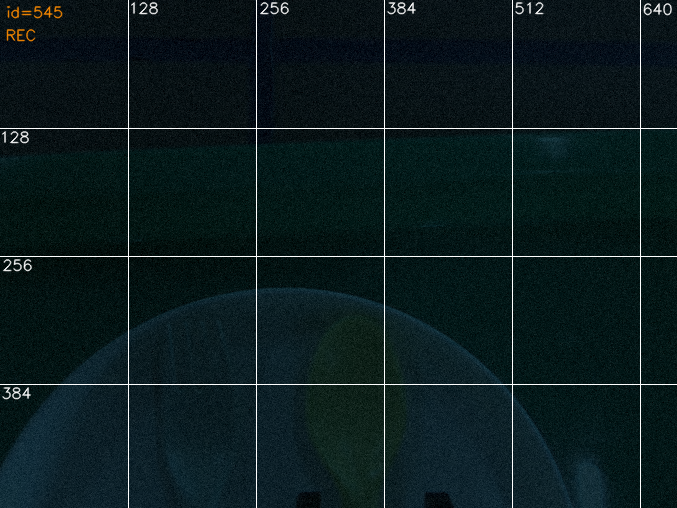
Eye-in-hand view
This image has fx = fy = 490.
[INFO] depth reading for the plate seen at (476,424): 16.5 cm
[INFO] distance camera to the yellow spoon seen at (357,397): 15.8 cm
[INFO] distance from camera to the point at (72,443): 15.6 cm
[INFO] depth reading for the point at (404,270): 17.8 cm
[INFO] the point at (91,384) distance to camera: 15.5 cm
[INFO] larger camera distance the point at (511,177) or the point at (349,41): the point at (349,41)
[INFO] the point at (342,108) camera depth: 18.5 cm
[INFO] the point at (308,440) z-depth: 16.6 cm
